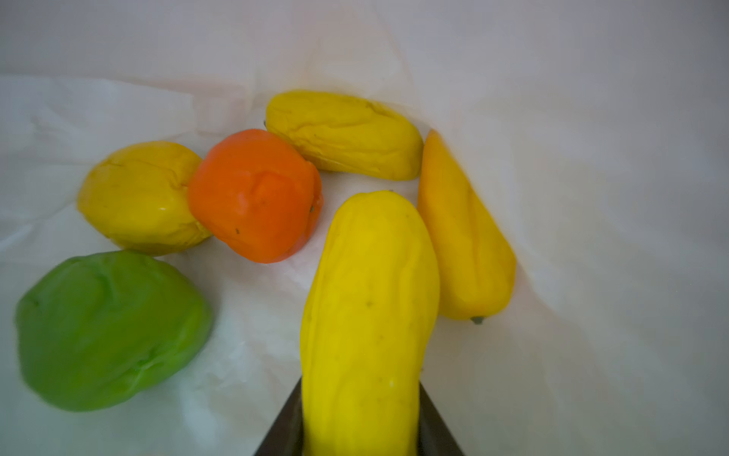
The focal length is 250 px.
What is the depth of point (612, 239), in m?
0.148
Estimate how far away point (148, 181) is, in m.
0.151
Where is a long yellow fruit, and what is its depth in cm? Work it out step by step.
Position in the image: (477, 260)
Edge pixels: (448, 149), (484, 316)
Span in pixels = sqrt((484 - 448)^2 + (316 - 149)^2) = 171 px
Physical span: about 9.0 cm
Distance = focal length * physical span / span in pixels = 250 * 9.0 / 171 = 13.2 cm
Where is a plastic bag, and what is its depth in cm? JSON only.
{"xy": [573, 98], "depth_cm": 19.1}
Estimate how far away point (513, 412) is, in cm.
12.2
